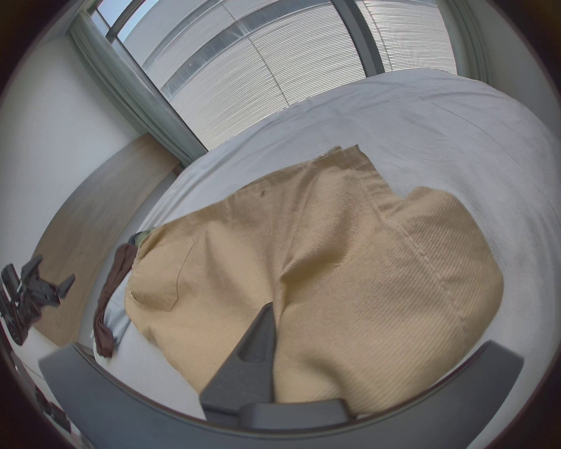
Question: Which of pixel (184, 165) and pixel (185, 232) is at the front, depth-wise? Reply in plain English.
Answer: Pixel (185, 232) is closer to the camera.

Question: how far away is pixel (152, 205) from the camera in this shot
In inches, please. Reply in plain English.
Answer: About 33.4 inches.

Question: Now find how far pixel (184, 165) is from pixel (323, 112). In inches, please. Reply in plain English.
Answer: They're about 47.6 inches apart.

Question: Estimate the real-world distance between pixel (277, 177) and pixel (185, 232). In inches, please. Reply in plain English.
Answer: Straight line: 7.0 inches.

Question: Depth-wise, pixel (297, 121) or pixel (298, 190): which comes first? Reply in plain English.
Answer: Closer: pixel (298, 190)

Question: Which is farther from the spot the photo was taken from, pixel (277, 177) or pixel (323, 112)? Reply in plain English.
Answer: It would be pixel (323, 112).

